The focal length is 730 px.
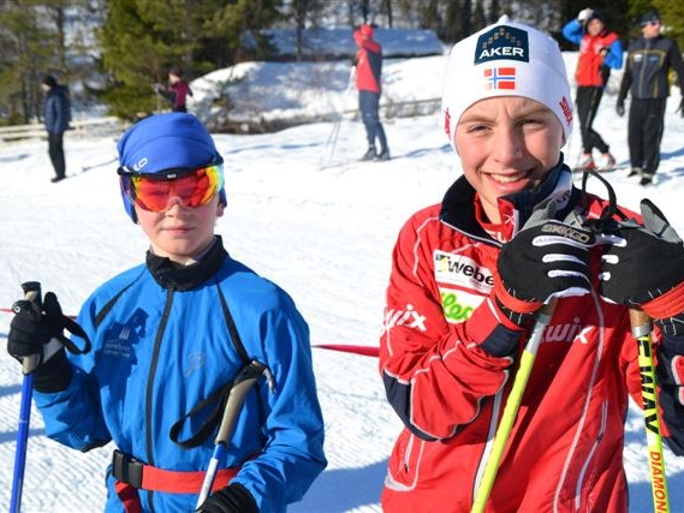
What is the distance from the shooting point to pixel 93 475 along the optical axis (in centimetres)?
365

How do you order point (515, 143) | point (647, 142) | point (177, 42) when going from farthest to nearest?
1. point (177, 42)
2. point (647, 142)
3. point (515, 143)

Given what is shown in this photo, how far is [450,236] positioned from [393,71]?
32180 millimetres

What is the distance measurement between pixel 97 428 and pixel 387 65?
33490mm

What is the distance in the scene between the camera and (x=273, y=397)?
2.03 metres

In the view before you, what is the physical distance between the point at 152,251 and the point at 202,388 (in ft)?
1.51

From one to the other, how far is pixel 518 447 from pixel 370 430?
94.1 inches

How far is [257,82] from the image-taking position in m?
31.6

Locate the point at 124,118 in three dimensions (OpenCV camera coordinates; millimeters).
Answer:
(-8369, -5317, 28102)

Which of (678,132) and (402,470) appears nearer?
(402,470)

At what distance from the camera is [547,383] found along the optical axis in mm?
1716

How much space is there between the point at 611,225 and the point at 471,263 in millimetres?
371

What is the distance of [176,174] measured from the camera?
2166 millimetres

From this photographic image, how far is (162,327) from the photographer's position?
83.5 inches

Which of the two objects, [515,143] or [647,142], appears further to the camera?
[647,142]

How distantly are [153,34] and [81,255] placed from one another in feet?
71.5

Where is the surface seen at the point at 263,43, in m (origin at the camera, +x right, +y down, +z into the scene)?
(-3.50, -9.53, 32.75)

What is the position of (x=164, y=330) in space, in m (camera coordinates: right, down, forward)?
(-0.51, 0.22, 2.11)

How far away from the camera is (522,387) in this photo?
5.12 feet

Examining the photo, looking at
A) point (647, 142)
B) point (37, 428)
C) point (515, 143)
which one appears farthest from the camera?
point (647, 142)

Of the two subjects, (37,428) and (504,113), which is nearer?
(504,113)

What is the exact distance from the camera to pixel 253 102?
28388 mm

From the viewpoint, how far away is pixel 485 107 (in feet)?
5.59
